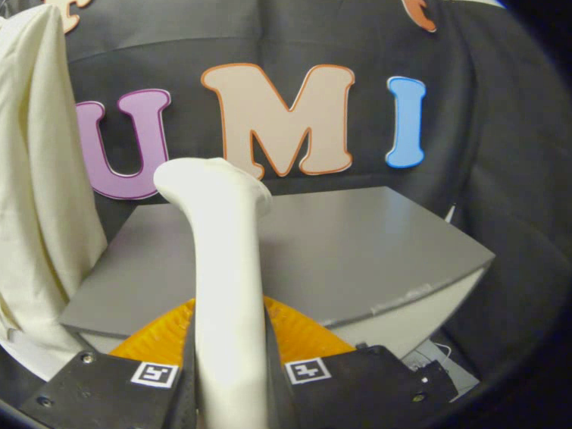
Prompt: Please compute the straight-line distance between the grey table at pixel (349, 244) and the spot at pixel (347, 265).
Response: 2.0 inches

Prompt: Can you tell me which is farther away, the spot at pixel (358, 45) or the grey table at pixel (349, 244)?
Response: the spot at pixel (358, 45)

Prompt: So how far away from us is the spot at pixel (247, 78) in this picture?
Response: 17.9 inches

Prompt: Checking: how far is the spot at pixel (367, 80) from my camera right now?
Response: 20.6 inches

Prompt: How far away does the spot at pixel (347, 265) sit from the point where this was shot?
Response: 10.7 inches

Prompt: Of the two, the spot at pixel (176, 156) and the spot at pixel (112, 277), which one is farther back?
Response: the spot at pixel (176, 156)

